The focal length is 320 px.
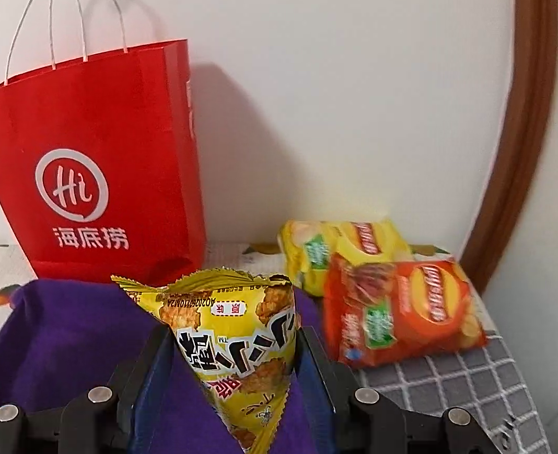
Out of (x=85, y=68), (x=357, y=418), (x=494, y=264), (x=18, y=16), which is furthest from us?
(x=494, y=264)

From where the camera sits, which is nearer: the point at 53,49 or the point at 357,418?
the point at 357,418

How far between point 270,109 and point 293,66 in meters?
0.06

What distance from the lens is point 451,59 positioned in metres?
0.35

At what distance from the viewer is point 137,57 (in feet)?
0.68

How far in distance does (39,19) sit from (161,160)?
271mm

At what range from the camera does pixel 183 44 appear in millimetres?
275

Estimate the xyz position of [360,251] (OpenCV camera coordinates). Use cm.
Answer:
(9.7, 2.7, 37.1)

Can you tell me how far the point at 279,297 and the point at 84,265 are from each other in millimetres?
321

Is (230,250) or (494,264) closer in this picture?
(230,250)

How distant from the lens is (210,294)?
96 millimetres

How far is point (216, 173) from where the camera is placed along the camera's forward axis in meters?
0.41

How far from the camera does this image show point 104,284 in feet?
1.03

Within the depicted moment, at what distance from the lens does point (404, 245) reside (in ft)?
1.31

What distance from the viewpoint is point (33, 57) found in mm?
273

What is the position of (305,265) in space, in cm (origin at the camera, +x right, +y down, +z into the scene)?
(3.0, 4.2, 35.0)

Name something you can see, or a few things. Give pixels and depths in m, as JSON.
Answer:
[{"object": "yellow snack packet", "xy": [242, 350], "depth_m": 0.089}, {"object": "purple cloth", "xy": [60, 344], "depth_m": 0.272}]

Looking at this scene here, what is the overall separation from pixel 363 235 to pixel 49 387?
39.4 centimetres
